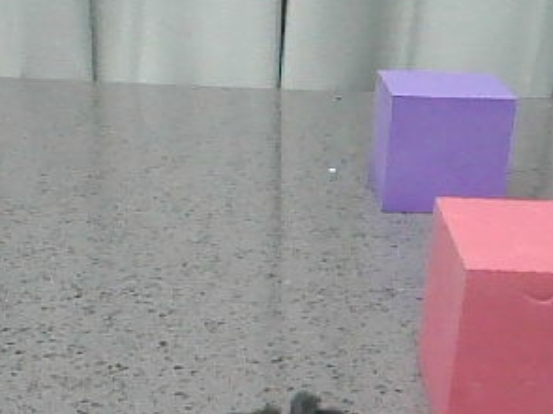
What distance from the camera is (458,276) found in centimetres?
26.0

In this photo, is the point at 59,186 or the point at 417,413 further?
the point at 59,186

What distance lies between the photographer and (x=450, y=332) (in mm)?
267

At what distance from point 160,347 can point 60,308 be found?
5.0 cm

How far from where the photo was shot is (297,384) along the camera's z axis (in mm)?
301

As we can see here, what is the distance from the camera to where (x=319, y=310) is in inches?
13.94

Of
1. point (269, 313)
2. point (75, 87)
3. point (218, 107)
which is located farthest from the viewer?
point (75, 87)

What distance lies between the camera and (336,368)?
0.312m

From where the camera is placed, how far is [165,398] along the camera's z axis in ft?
0.953

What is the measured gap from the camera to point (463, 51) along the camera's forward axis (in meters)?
0.711

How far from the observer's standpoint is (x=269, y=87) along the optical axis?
714 millimetres

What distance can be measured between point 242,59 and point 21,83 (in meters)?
0.166

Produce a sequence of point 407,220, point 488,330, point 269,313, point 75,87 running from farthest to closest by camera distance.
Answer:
point 75,87
point 407,220
point 269,313
point 488,330

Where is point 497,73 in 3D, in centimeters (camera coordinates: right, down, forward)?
(17.0, -10.2, 71.4)

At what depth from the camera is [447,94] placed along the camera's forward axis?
444mm

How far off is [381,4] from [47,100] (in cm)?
25.9

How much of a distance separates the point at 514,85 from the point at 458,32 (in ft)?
0.197

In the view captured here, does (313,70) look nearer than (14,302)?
No

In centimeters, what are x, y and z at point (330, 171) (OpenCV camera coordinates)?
(3.1, -2.0, 52.2)

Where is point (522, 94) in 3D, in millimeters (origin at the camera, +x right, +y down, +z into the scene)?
(190, -87, 717)

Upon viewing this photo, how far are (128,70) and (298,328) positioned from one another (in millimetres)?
423

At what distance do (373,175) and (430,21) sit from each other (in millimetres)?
246

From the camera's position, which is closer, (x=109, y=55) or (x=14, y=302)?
(x=14, y=302)
